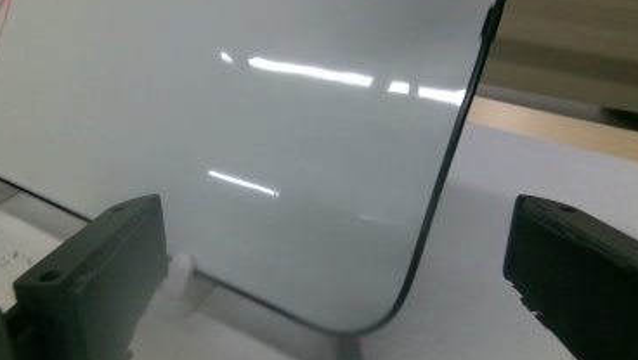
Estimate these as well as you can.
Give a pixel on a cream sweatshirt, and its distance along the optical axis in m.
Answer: I don't see any cream sweatshirt in this image.
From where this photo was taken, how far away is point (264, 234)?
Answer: The depth of point (264, 234) is 0.171 m.
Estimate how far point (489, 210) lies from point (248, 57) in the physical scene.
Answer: distance from point (248, 57) to point (489, 210) is roughly 0.196 m
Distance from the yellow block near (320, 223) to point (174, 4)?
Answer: I can't tell, because I don't see any yellow block.
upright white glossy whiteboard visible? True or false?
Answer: True.
